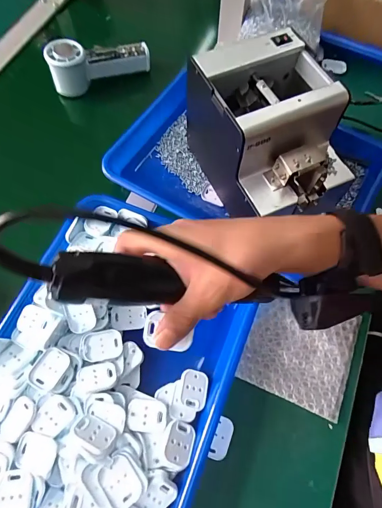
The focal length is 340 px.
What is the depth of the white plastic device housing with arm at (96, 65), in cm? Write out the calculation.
Edges: (43, 56), (150, 56)
Physical span ≈ 16.0 cm
Span in pixels = 150 − 43 = 107 px
Depth = focal length × physical span / span in pixels = 340 × 16.0 / 107 = 50.8 cm
